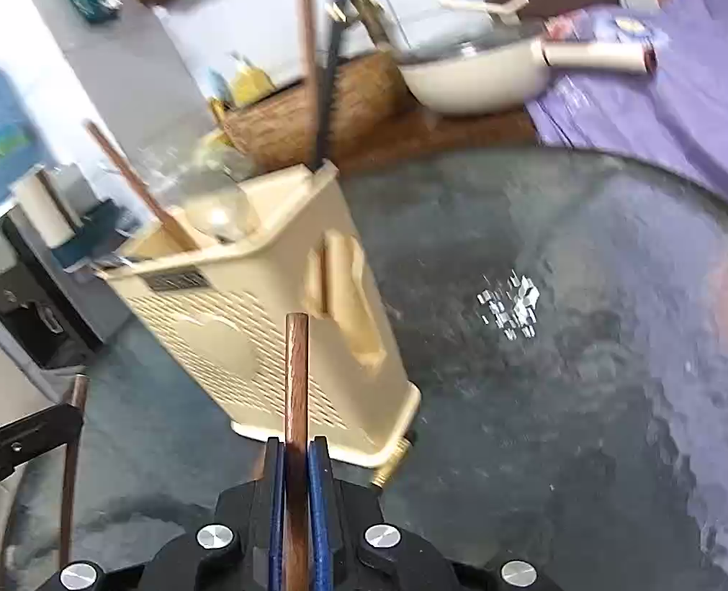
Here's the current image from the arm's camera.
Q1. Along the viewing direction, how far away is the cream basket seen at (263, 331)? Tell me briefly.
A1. The cream basket seen at (263, 331) is at a depth of 189 millimetres.

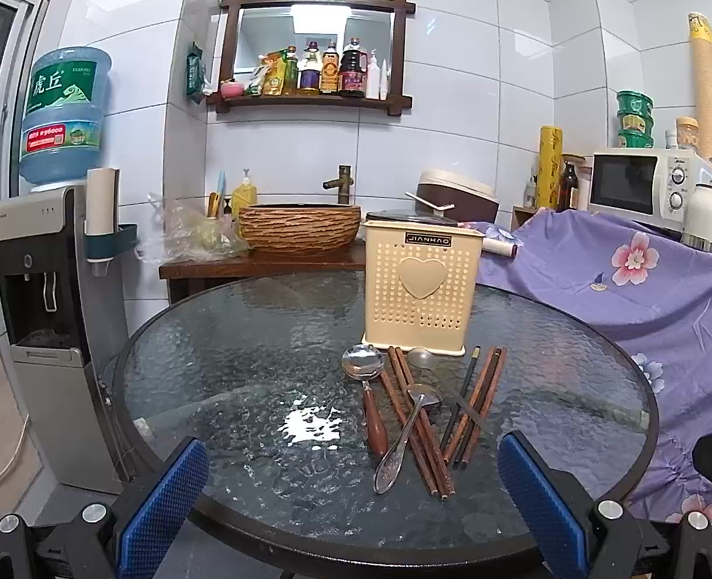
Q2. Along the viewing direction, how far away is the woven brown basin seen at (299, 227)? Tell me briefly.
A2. The woven brown basin seen at (299, 227) is at a depth of 965 millimetres.

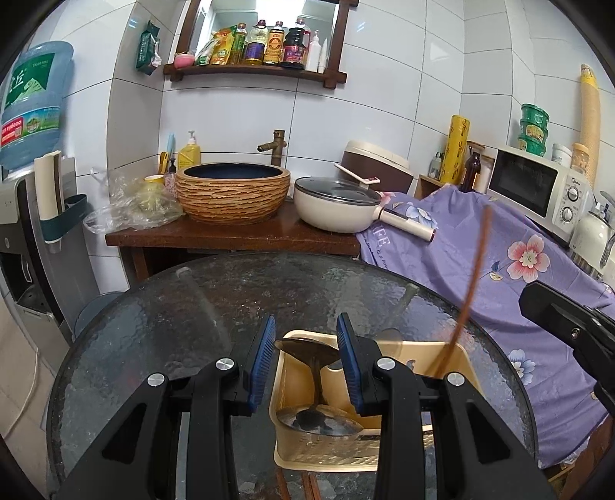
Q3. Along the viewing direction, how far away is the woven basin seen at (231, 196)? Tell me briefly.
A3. The woven basin seen at (231, 196) is at a depth of 588 millimetres.

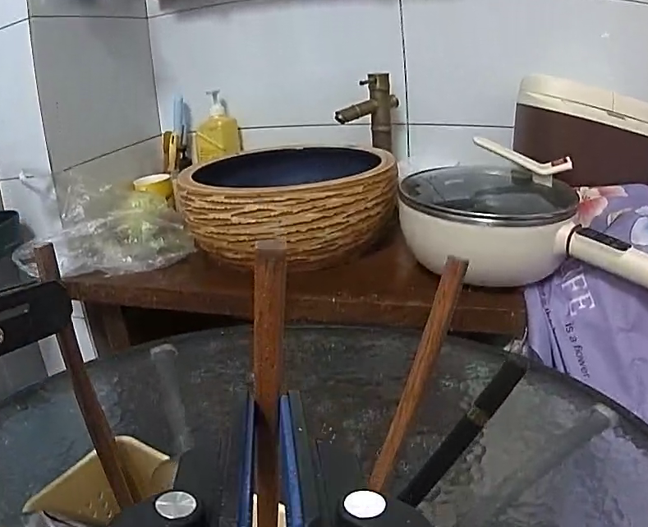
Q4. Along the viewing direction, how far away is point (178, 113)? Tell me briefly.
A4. Point (178, 113) is at a depth of 1121 millimetres.

